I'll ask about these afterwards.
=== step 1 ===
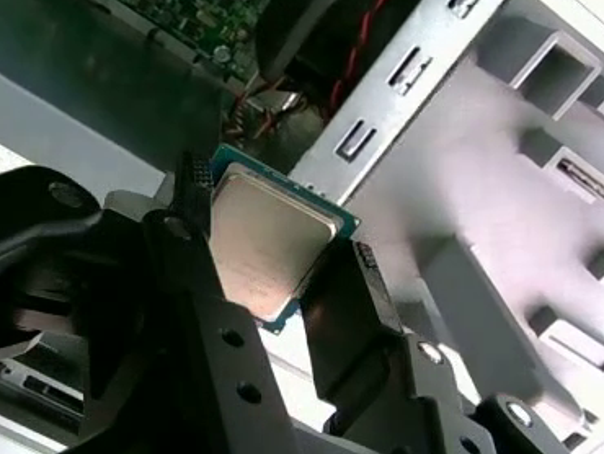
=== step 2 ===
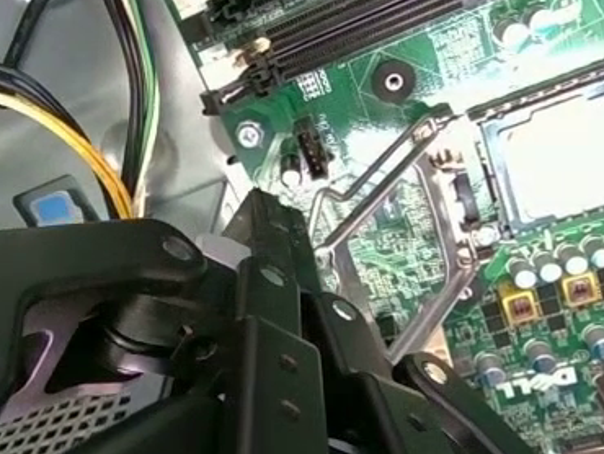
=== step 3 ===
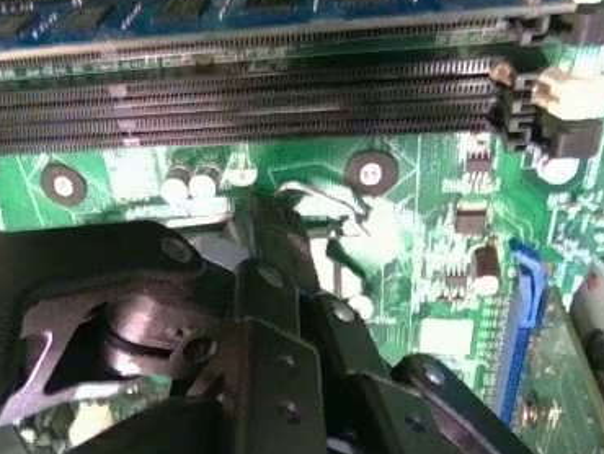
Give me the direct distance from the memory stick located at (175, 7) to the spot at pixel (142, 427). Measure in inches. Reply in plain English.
My estimate is 2.8 inches.

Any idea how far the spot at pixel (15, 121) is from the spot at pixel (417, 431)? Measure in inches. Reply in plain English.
My estimate is 4.3 inches.

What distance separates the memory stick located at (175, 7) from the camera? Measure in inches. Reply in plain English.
The depth is 4.3 inches.

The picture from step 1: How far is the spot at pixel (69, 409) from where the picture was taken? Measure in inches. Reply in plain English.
It's 8.4 inches away.

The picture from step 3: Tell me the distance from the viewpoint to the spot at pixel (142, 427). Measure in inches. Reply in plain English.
3.0 inches, roughly.

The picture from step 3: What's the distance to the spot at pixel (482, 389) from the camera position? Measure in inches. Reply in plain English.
Roughly 7.5 inches.

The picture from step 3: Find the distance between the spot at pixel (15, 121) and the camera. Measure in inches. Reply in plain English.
Somewhere near 5.6 inches.

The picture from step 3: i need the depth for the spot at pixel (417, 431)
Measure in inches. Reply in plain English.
It's roughly 3.7 inches from the lens.

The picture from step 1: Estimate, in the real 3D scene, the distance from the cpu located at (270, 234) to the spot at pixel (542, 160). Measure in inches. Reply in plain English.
The distance is about 9.3 inches.

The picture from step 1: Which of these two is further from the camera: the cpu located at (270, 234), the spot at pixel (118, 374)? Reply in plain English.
The cpu located at (270, 234).

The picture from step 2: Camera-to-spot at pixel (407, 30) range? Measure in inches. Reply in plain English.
About 7.0 inches.

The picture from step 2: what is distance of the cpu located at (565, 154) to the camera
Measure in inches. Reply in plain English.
Roughly 7.5 inches.

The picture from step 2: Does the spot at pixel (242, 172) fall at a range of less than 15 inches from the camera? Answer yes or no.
yes

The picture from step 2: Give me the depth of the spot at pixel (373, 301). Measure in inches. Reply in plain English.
Roughly 8.8 inches.

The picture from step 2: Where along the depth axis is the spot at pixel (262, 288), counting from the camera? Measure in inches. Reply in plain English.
The camera is 4.5 inches from the spot at pixel (262, 288).

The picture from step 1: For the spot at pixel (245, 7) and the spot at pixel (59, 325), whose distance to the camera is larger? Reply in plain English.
The spot at pixel (245, 7) is further away.

